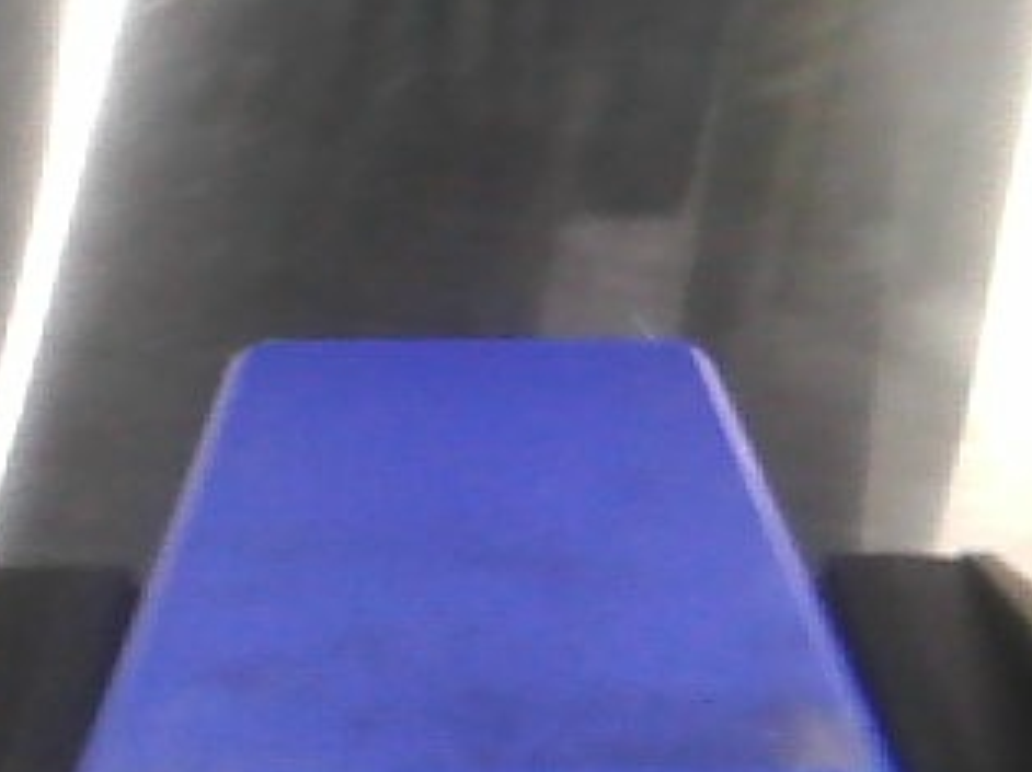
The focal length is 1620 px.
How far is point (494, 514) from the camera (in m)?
0.11
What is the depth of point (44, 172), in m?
0.24
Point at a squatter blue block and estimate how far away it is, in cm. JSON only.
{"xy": [484, 767], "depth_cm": 7.9}
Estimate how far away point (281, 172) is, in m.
0.24
